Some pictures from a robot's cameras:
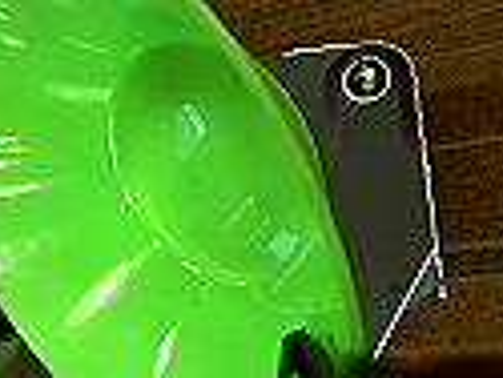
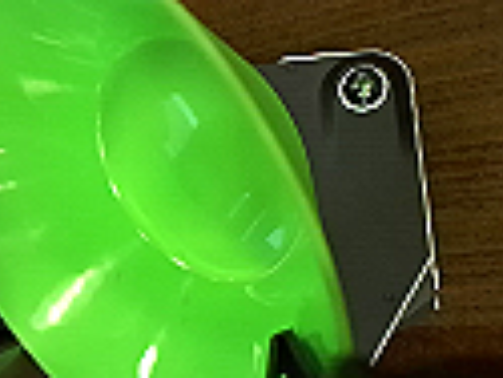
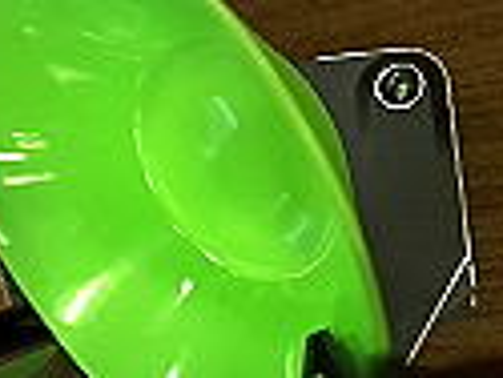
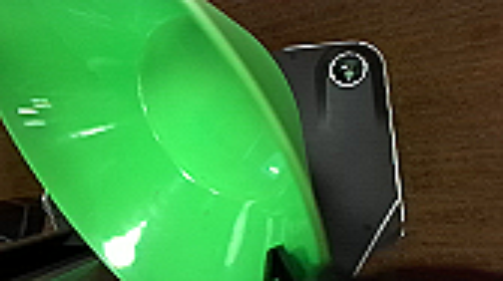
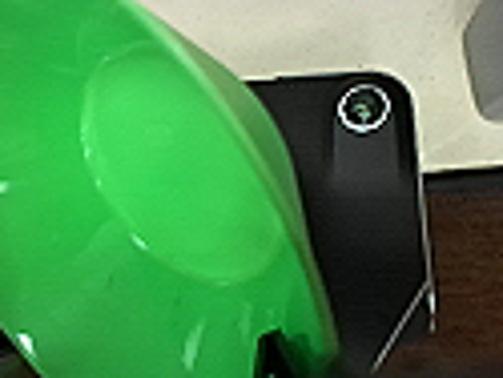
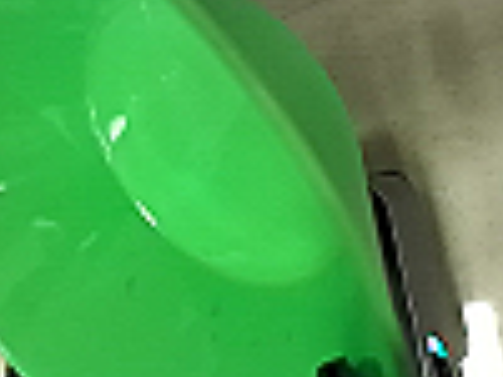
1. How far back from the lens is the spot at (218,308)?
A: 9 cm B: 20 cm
B
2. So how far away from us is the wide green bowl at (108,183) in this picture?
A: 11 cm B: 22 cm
B
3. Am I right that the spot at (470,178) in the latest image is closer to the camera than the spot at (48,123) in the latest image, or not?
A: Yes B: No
B
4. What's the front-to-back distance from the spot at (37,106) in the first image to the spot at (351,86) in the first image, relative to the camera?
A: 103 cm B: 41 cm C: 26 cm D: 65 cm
C
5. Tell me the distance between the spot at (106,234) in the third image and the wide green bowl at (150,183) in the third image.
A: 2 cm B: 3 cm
B
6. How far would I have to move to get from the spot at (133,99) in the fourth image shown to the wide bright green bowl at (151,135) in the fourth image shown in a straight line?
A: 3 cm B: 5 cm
A
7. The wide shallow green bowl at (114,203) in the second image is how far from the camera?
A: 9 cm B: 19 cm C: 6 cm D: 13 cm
B
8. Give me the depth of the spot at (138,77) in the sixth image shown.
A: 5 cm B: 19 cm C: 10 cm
B
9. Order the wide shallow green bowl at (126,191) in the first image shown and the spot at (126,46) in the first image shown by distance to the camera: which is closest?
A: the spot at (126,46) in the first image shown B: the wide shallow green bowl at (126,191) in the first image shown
A
